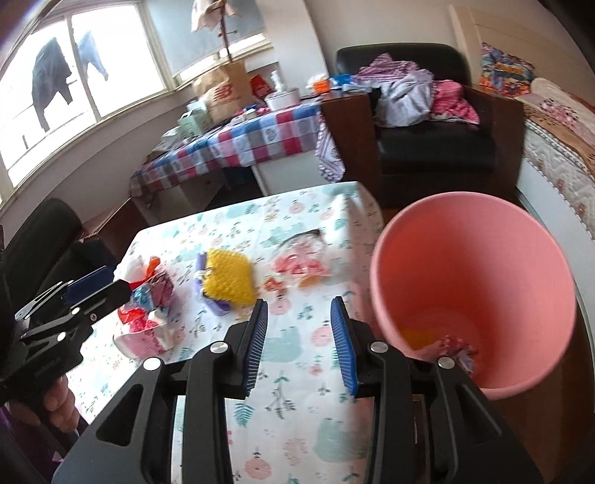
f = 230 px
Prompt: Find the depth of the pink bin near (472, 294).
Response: ~26.4 centimetres

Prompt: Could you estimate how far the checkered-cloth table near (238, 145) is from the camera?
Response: ~95.8 centimetres

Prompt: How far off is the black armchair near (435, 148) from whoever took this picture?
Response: ~74.0 centimetres

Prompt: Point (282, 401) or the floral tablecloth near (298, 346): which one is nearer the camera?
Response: Point (282, 401)

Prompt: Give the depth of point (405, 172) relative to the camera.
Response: ~84.3 centimetres

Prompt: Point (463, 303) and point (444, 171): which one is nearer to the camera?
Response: Point (463, 303)

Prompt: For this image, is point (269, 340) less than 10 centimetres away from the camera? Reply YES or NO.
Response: NO

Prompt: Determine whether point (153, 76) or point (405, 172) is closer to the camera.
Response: Point (405, 172)

